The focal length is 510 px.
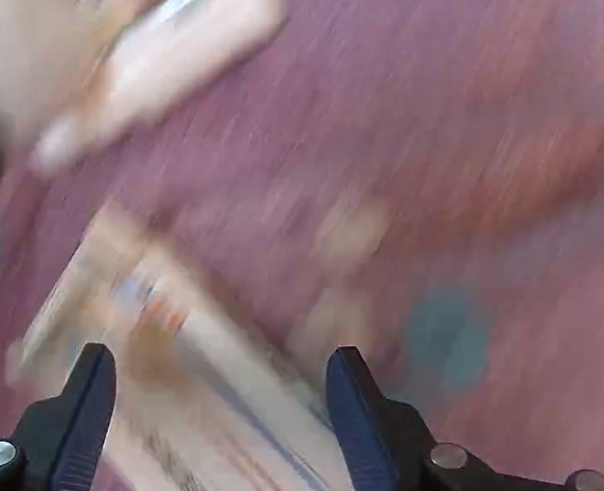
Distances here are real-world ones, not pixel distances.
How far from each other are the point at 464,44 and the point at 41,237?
16.4 cm

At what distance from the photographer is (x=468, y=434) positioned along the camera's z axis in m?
0.121

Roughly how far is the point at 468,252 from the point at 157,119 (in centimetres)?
11.7

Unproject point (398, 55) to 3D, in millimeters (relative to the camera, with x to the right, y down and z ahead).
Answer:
(34, -62, 158)

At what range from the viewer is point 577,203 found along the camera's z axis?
5.09 inches

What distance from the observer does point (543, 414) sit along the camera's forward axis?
11.8cm

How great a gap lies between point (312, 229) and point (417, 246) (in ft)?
0.102

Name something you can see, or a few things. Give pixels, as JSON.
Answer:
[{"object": "flat white box", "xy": [227, 470]}]

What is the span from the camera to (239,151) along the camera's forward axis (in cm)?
16.2

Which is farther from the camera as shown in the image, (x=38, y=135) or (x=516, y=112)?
(x=38, y=135)

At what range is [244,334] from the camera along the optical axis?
0.137m

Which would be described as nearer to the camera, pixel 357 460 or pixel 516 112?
pixel 357 460

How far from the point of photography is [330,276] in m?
0.143

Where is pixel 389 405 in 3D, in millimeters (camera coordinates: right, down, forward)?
(18, 31, 96)

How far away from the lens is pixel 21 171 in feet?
0.549

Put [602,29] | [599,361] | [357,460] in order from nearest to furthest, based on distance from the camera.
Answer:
[357,460] → [599,361] → [602,29]

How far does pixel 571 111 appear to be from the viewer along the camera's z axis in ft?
0.448

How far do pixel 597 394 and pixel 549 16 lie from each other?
4.76 inches
